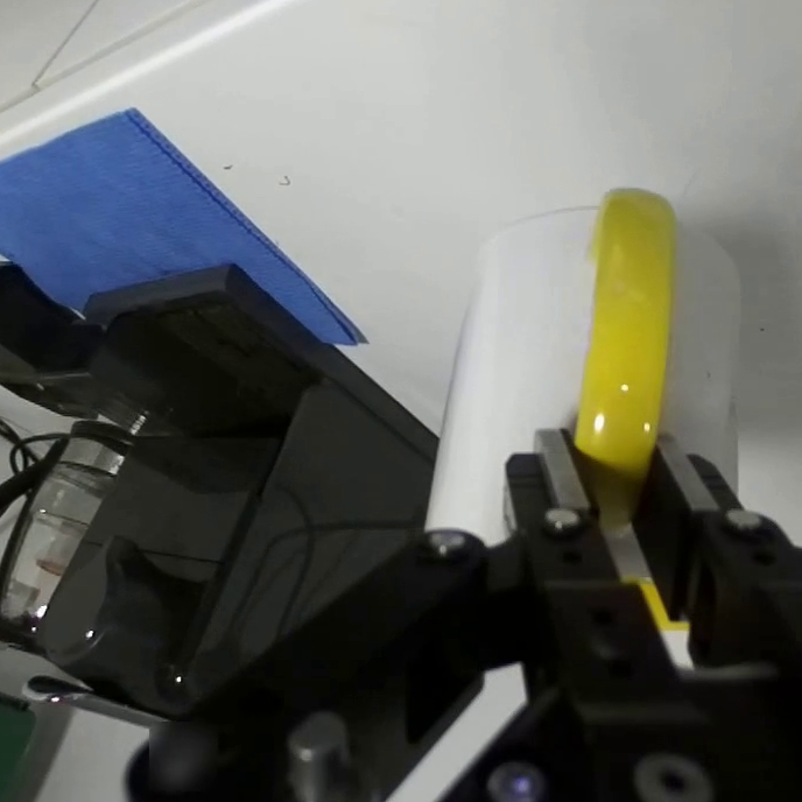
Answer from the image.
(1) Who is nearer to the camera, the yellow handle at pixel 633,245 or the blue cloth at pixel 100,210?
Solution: yellow handle
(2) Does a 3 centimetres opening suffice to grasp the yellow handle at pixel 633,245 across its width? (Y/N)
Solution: Y
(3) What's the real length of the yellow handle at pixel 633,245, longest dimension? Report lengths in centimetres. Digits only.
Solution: 7.1
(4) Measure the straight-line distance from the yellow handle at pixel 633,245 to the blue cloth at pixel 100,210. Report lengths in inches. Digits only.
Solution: 15.8
